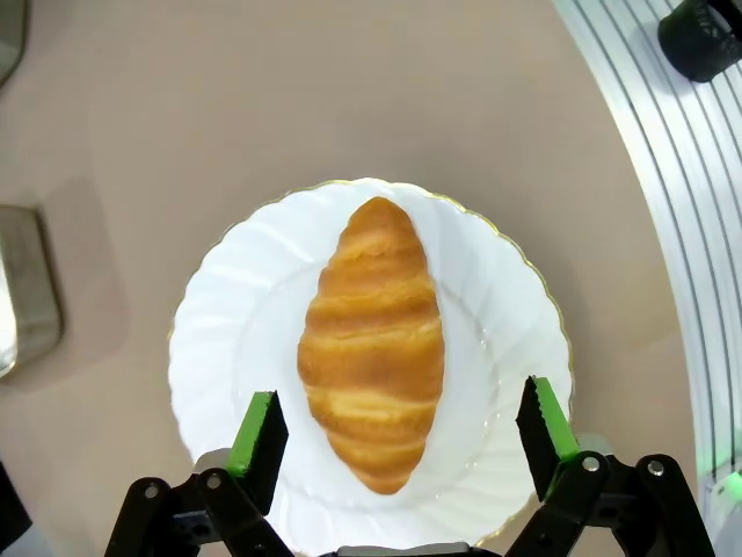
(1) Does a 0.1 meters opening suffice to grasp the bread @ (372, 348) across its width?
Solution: Yes
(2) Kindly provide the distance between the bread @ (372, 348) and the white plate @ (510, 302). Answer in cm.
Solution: Straight line: 7.5 centimeters.
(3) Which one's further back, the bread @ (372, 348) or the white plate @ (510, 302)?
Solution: My answer is the white plate.
